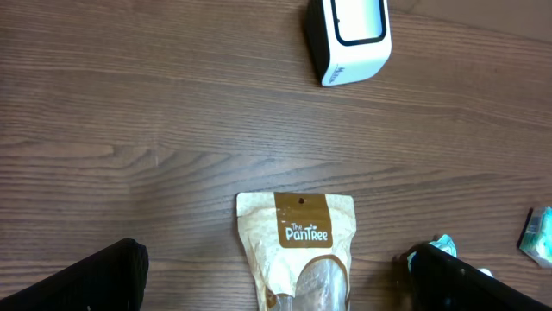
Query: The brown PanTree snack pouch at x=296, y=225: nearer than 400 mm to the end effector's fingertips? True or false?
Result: True
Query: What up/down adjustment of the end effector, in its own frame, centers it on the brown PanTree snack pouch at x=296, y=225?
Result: Down 136 mm
